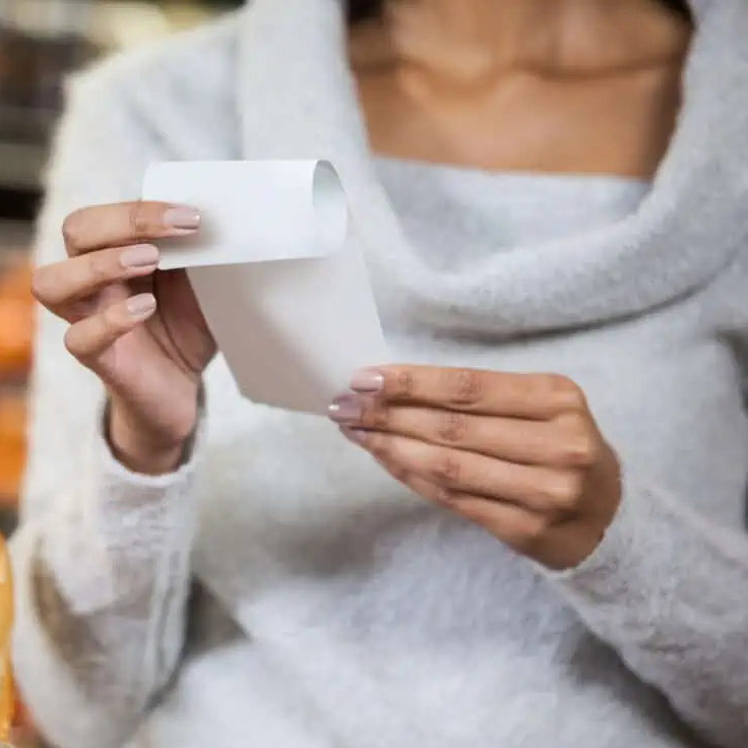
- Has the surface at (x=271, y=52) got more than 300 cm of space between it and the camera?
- no
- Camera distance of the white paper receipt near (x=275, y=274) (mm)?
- 1128 mm
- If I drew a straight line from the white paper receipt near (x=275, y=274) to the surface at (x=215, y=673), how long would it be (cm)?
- 35.9 cm
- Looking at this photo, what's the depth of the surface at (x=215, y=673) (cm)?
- 139.4 cm
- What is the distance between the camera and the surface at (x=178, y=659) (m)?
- 1.422 m
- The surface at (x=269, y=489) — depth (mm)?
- 1398 mm
